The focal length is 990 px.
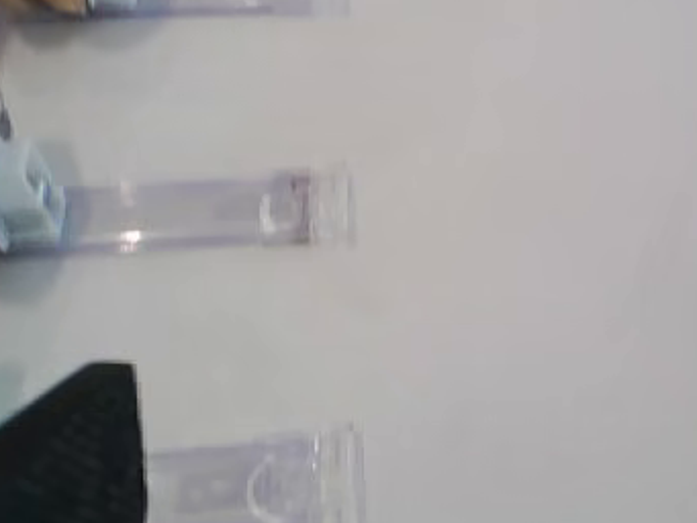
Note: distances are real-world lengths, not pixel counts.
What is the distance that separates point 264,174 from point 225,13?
0.112 metres

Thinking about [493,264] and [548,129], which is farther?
[548,129]

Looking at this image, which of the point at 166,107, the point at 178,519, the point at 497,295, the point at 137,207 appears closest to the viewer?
the point at 178,519

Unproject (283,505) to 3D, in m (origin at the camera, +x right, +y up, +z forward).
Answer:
(-0.022, -0.083, 0.348)

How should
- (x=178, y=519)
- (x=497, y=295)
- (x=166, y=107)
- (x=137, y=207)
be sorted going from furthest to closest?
(x=166, y=107) > (x=137, y=207) > (x=497, y=295) > (x=178, y=519)

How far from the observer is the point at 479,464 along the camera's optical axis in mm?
351

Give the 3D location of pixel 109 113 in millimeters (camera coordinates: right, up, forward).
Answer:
(-109, 68, 468)

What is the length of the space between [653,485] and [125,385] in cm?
26.7

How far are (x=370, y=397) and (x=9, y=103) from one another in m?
0.231

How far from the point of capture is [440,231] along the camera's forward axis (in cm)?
41.3

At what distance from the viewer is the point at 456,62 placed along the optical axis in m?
0.474

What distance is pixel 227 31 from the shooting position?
19.56 inches

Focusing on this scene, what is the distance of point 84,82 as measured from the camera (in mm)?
481

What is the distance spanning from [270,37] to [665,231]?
214mm

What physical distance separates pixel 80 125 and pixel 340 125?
117mm

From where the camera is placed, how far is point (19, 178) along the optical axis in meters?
0.391

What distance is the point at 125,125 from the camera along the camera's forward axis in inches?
18.20

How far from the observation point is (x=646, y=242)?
40.3 cm

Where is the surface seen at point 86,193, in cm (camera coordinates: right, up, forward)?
(-11.1, 3.0, 43.8)

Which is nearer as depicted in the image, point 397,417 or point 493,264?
point 397,417

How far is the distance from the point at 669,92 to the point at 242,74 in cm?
20.2

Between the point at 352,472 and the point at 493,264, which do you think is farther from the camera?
the point at 493,264

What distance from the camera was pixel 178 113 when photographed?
46.5 centimetres
